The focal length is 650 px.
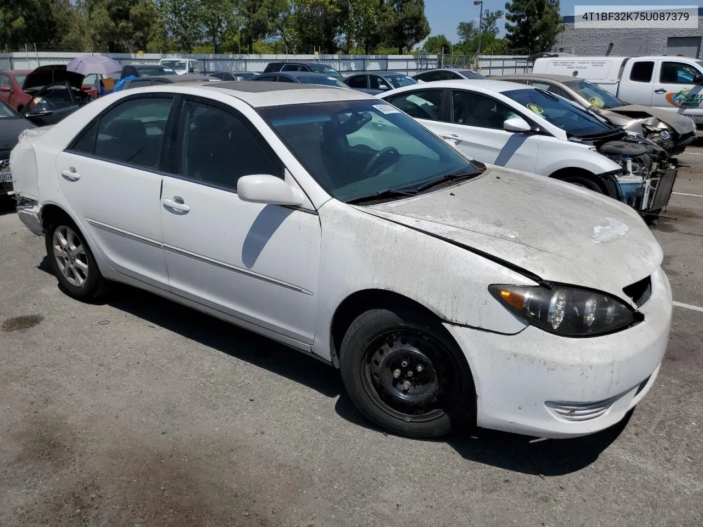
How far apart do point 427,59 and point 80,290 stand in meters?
40.5

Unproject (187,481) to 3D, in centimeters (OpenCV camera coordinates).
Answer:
(-77, 102, 303)

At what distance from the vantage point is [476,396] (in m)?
2.97

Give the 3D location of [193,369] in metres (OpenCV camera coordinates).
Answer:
(-0.99, 0.66, 4.06)

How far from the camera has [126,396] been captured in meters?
3.75

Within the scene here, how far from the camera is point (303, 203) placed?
3355mm

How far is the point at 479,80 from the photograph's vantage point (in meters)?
8.04

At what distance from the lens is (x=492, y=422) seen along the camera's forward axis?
294 cm

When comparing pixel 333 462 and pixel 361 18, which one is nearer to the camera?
pixel 333 462

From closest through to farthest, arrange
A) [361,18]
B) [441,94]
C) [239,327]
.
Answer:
[239,327] → [441,94] → [361,18]

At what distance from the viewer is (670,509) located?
2.81 meters

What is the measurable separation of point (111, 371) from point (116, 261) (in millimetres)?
810

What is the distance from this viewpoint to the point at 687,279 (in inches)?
226

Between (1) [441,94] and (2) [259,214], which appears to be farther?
(1) [441,94]

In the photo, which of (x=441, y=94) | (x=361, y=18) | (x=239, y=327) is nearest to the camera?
(x=239, y=327)

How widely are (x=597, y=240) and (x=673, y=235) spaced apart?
4.63 m

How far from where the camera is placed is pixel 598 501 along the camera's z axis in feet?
9.43

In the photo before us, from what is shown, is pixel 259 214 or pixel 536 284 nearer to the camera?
pixel 536 284

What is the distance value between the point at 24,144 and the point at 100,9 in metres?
46.7

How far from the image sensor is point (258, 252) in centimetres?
352

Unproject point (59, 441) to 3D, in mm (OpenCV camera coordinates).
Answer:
(-1498, 915, 3332)

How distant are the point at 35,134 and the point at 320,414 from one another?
3681mm

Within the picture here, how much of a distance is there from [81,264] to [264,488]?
2.71 meters
